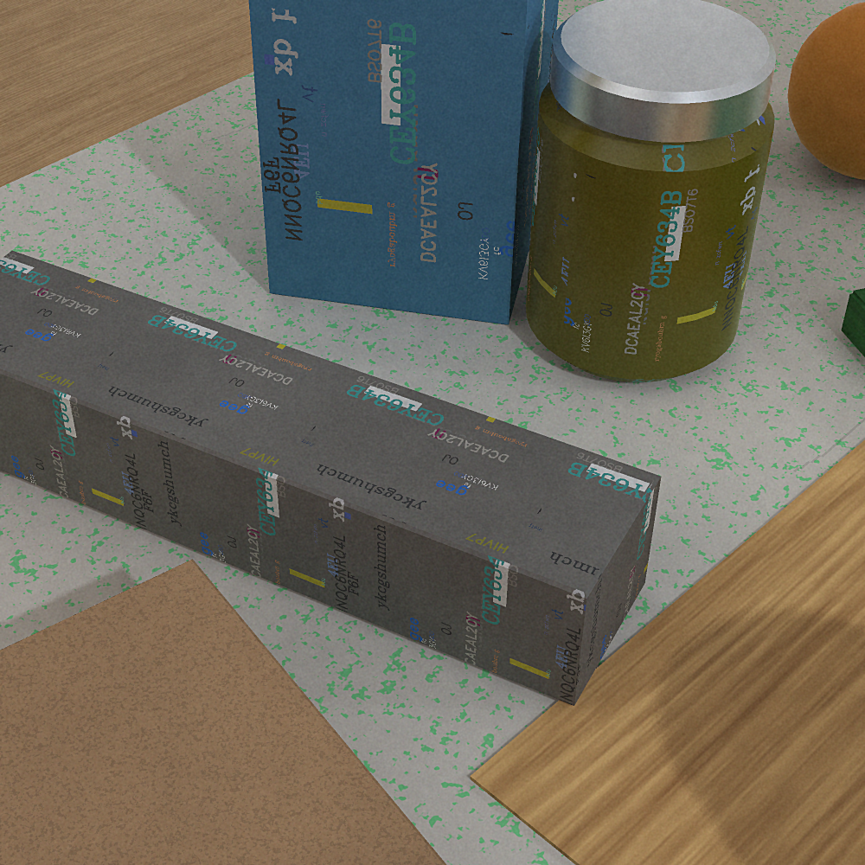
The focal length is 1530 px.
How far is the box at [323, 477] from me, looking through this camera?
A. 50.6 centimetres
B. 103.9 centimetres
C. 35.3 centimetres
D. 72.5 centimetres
C
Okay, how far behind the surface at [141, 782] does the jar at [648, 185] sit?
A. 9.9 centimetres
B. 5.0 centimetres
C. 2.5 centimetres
A
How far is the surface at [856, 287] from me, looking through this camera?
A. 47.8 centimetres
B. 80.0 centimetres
A
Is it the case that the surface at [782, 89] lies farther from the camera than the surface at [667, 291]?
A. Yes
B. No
A
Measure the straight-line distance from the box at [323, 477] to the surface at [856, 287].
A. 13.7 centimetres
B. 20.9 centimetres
B
